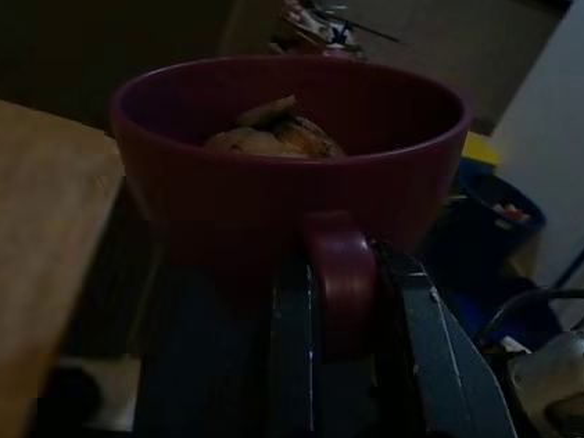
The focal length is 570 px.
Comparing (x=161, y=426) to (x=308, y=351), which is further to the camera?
(x=161, y=426)

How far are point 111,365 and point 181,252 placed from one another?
3.133 ft

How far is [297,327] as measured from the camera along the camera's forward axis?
0.08 m

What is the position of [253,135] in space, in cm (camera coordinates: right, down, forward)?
(-1.2, -2.5, 16.9)

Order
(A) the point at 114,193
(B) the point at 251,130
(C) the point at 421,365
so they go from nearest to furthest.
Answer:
(C) the point at 421,365
(B) the point at 251,130
(A) the point at 114,193

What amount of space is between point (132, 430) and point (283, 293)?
3.101 ft

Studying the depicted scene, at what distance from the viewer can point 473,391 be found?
0.233 ft

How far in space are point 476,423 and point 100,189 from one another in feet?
0.76

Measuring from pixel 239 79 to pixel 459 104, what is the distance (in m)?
0.08

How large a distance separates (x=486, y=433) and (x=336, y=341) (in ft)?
0.11

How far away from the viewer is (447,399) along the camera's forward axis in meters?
0.07

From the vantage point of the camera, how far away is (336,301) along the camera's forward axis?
93 mm

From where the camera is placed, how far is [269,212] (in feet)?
0.36

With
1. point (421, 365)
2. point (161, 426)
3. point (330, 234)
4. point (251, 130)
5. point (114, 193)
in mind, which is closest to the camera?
point (421, 365)

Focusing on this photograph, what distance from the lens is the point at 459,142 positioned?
0.13 metres

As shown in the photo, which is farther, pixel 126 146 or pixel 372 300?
pixel 126 146

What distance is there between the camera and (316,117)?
0.665 ft

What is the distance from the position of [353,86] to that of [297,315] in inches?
5.23

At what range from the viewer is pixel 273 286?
0.294 ft

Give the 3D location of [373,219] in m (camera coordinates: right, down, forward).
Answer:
(0.017, 0.000, 0.117)

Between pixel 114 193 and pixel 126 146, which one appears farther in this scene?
pixel 114 193

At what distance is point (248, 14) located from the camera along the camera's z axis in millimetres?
697

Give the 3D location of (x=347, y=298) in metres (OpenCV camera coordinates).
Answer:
(0.009, 0.013, 0.093)
